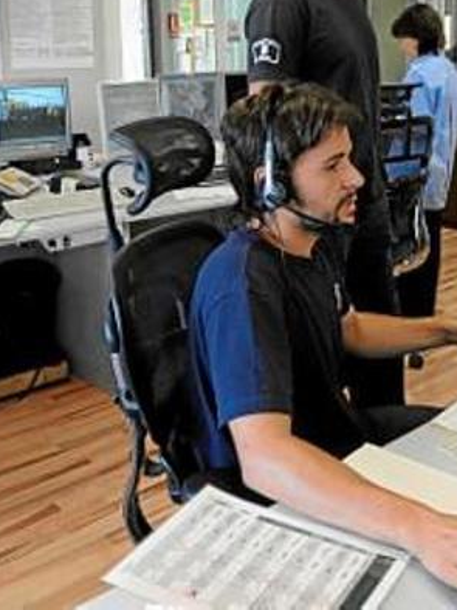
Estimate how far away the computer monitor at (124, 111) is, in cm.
371.3
